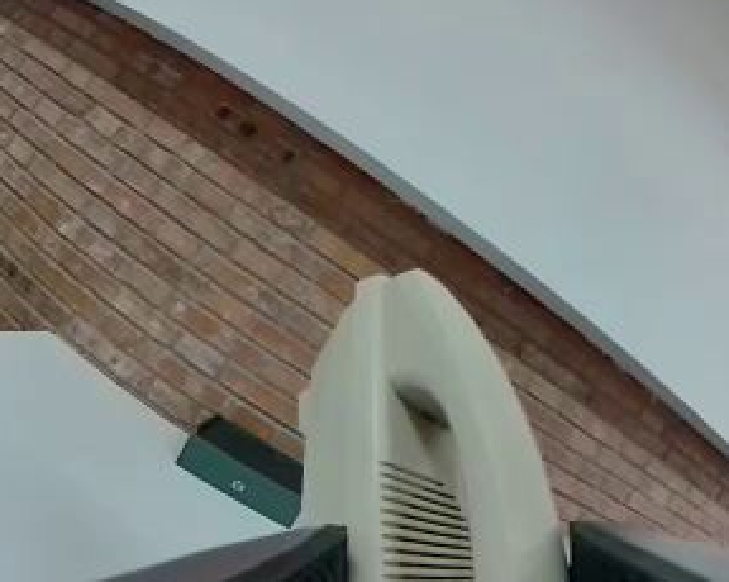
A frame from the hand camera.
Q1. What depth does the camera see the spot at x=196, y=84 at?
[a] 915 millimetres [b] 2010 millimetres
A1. a

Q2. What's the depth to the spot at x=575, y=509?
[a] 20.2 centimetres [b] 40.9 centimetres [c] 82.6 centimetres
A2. c

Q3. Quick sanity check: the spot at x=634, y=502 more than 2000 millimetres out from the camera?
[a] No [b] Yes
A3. a

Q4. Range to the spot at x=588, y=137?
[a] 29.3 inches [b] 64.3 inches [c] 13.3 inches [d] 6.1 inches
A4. a

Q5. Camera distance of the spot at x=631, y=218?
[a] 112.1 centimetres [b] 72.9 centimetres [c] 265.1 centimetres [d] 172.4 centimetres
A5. b

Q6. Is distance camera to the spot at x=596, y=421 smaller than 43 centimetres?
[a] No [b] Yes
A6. a

